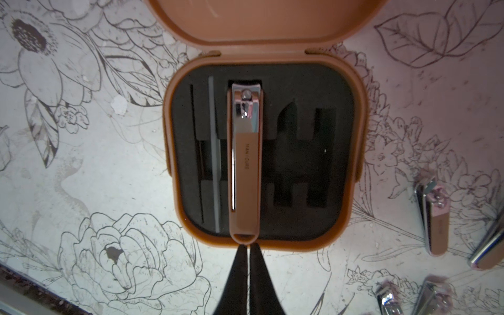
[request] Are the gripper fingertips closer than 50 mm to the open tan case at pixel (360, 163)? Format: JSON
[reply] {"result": false}
